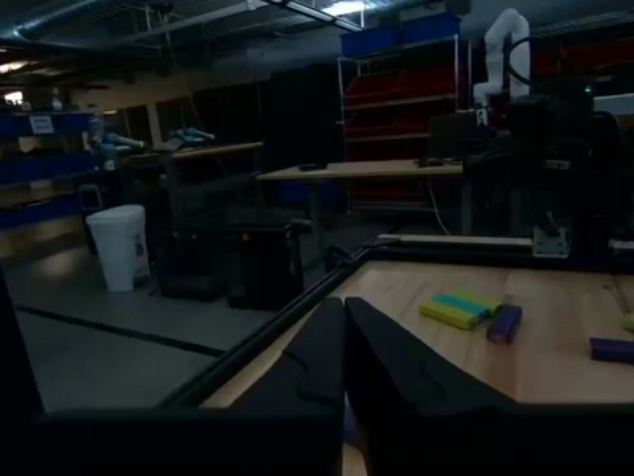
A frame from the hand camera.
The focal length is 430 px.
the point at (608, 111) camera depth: 0.61 m
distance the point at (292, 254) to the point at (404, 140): 1.83 m
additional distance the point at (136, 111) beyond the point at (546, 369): 4.48 m
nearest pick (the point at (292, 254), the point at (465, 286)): the point at (465, 286)
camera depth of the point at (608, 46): 3.29 m
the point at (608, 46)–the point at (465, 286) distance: 3.64 m
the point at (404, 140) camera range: 3.88 m
